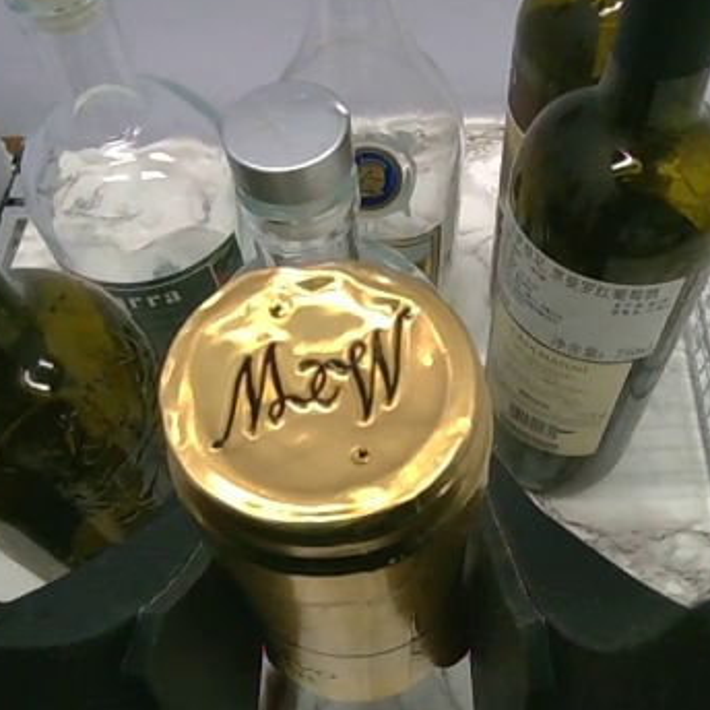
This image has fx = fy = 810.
Input: If the wrist rolled 180 degrees so the camera is upside down, would the gold foil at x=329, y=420 show up to the left or right of the wine bottle at x=122, y=172?
Output: left
Input: Suppose the photo is turned upside down. Does the wine bottle at x=122, y=172 end up nearer the top than the gold foil?
Output: no
Input: If the lens is focused on the gold foil, should I tell the photographer to turn the focus farther or nearer to sharpen the wine bottle at x=122, y=172?
Output: farther
Input: Measuring each object's horizontal distance from the right edge of the image, which is closer, the wine bottle at x=122, y=172 or the gold foil?
Output: the gold foil
Input: In a camera frame with z pointing forward, is the z-offset from the wine bottle at x=122, y=172 to the gold foil positive or negative?
Output: negative
